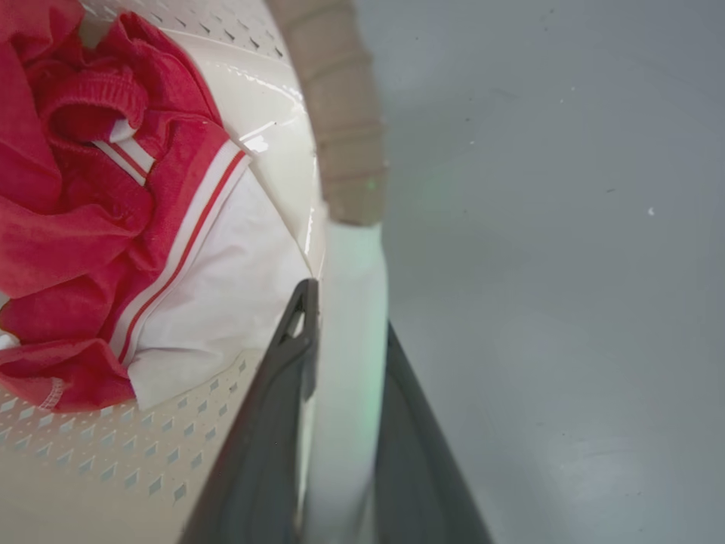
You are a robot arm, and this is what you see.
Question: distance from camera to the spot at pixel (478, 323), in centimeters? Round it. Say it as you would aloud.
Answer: Twenty-three centimetres

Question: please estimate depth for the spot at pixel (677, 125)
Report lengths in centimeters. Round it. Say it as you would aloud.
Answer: Nineteen centimetres

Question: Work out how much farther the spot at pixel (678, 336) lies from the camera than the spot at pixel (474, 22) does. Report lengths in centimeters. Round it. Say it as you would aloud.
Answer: Four centimetres

